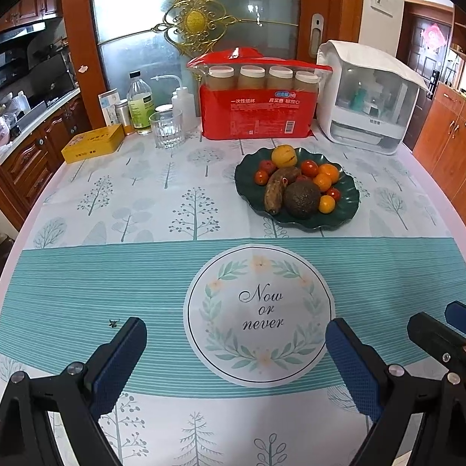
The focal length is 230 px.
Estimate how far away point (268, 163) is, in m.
0.432
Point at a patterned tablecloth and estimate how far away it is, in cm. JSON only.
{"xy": [159, 284], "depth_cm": 32.2}
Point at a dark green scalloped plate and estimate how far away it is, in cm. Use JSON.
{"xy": [347, 206], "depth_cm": 38.5}
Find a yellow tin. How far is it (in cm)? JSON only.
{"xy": [93, 144], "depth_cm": 50.8}
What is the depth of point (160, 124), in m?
0.477
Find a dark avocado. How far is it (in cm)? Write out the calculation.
Position in the image: (301, 198)
Endpoints: (289, 184), (315, 213)
Size in the image = √((315 - 289)² + (213 - 184)²) = 39 px
Real size ≈ 6.2 cm
Depth = focal length × real size / size in the image = 230 × 6.2 / 39 = 36.6 cm
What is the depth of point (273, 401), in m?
0.235
